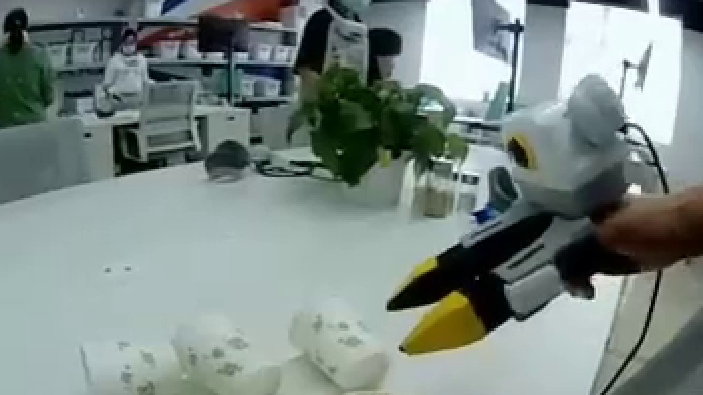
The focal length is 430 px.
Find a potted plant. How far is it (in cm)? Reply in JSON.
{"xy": [371, 127], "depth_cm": 82.1}
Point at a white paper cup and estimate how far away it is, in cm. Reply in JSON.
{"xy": [133, 377], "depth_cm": 29.7}
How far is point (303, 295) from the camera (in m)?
0.55
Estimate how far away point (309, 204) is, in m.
0.92
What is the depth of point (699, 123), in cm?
389.8
